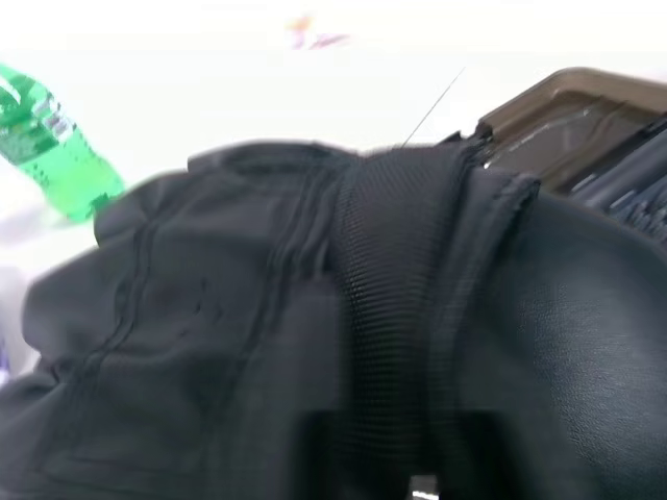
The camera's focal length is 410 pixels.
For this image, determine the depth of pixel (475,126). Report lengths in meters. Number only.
0.266
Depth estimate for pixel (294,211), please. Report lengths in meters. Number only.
0.135
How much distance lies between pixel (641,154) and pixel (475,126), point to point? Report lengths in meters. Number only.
0.098
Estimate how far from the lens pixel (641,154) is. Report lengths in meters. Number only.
0.191
